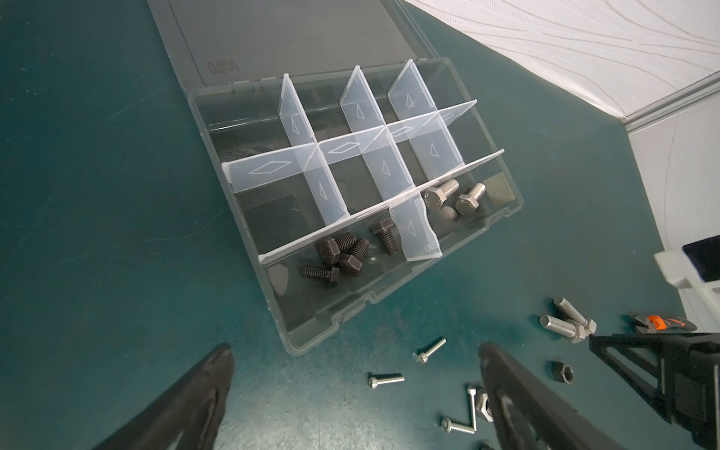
L/R of the silver bolt at column 423, row 355 w.r.t. gripper = right
end effector to the silver bolt at column 423, row 355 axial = 101 millimetres
the thin silver screw at column 448, row 425 lateral side relative to the gripper = right
jaw tips to the thin silver screw at column 448, row 425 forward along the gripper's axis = 66 millimetres
Up/down (gripper camera) from the tool axis to the thin silver screw at column 448, row 425 = down
